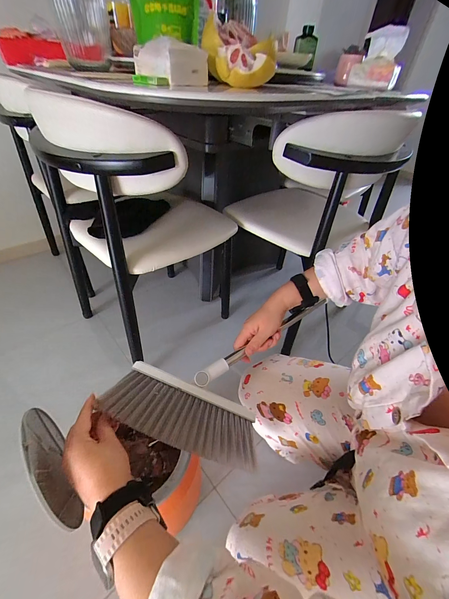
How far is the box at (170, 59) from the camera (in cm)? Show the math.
Edge pixels: (133, 61), (207, 61)
True size ≈ 13.8 cm
Size in pixels = 207 - 133 = 74 px
Focal length ≈ 250 px
Depth = focal length × true size / size in pixels = 250 × 13.8 / 74 = 46.6 cm
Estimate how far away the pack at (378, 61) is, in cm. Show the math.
Edge pixels: (389, 24), (374, 88)
True size ≈ 18.8 cm
Size in pixels = √((389 - 374)² + (88 - 24)²) = 66 px
Depth = focal length × true size / size in pixels = 250 × 18.8 / 66 = 71.2 cm
